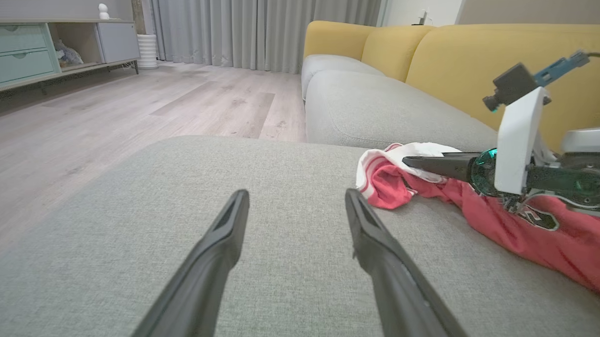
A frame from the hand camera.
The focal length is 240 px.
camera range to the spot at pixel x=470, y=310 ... 0.174 m
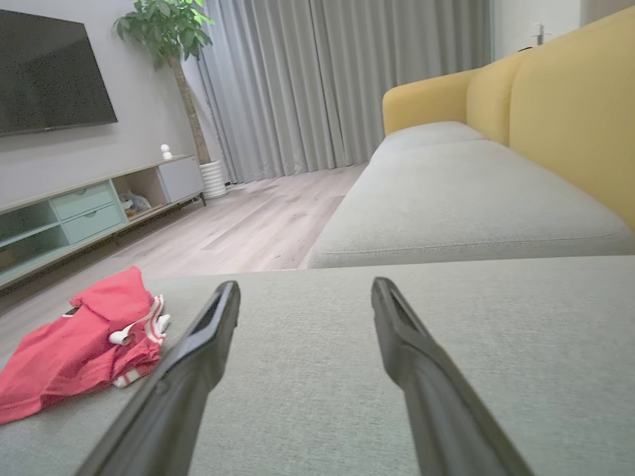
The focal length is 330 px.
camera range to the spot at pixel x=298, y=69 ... 3.497 m
